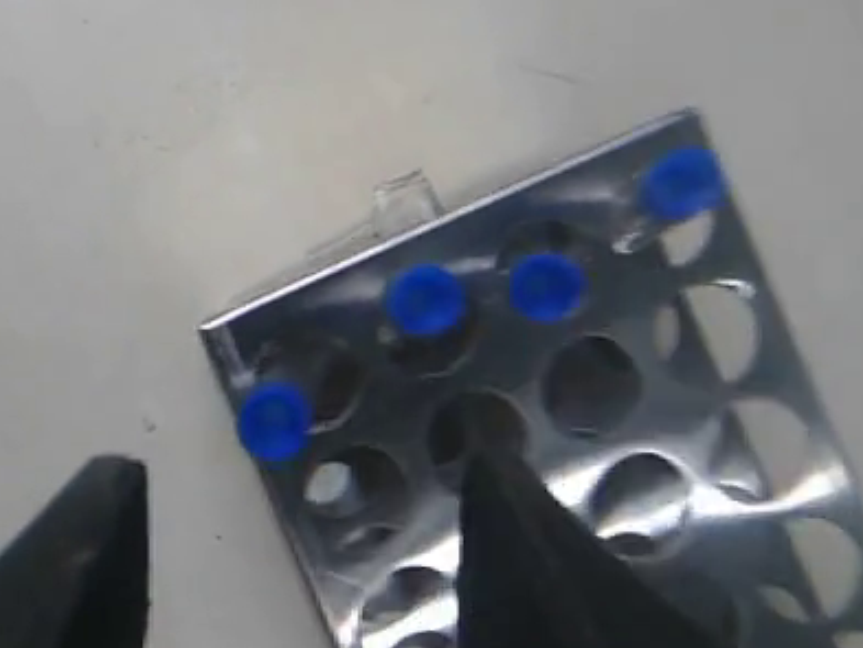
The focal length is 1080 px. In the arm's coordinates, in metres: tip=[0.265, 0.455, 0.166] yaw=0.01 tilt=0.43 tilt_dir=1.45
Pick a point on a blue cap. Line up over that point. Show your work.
Blue cap: at (684, 185)
Going straight down, the gripper lands at: (279, 462)
Gap right in the picture: about 0.068 m
Gap up in the picture: about 0.048 m
Picture right, in the arm's axes = (cos(yaw), sin(yaw)) = (cos(0.01), sin(0.01)) = (1.000, 0.010)
Picture up, in the arm's axes = (-sin(yaw), cos(yaw)) = (-0.010, 1.000)
Move = gap right * picture right + gap up * picture up = 0.068 * (1.000, 0.010) + 0.048 * (-0.010, 1.000) = (0.068, 0.049) m
Target = tip + move = (0.265, 0.455) + (0.068, 0.049) = (0.333, 0.504) m
Distance to move = sqrt(0.068^2 + 0.049^2) = 0.084 m
Already lined up (within 0.02 m)? 0.084 >= 0.02, so no
